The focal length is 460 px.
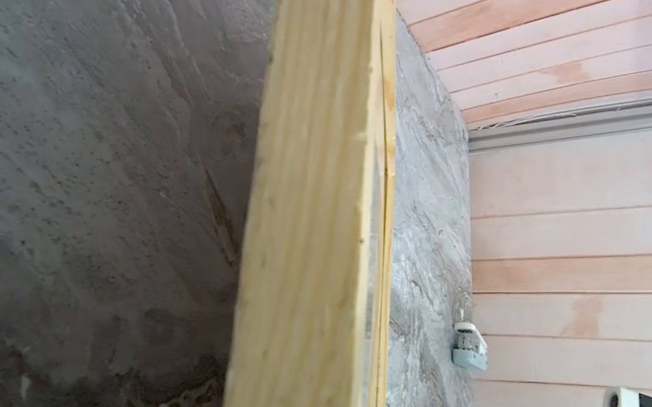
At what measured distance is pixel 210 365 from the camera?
238 mm

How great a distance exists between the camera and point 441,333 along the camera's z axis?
0.590 m

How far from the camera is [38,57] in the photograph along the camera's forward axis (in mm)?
180

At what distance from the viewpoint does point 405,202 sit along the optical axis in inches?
19.84

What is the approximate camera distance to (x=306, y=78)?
0.079m

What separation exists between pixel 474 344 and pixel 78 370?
1.834ft

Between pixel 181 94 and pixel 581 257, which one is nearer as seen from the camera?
pixel 181 94

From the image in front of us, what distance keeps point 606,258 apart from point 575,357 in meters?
0.158

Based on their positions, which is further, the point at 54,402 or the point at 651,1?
the point at 651,1

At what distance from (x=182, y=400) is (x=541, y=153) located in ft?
2.466

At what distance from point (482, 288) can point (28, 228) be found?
29.86 inches

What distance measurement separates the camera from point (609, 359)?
69.3 centimetres

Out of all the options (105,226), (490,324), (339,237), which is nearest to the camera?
(339,237)

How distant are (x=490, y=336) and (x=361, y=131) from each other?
0.802 metres

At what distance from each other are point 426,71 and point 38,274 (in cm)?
53.3

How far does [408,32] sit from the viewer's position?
1.841 feet

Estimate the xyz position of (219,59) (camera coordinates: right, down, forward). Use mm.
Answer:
(-58, -75, 264)

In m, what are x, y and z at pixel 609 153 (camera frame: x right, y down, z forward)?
(0.476, -0.078, 0.741)

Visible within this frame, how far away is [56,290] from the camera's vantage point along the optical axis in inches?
6.99

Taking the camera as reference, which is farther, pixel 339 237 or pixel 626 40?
pixel 626 40

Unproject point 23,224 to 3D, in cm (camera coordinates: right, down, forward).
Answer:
(-10.5, 0.7, 17.1)

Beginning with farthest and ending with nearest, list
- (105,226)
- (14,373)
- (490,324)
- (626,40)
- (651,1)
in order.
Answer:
1. (490,324)
2. (626,40)
3. (651,1)
4. (105,226)
5. (14,373)

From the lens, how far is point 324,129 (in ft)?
0.247
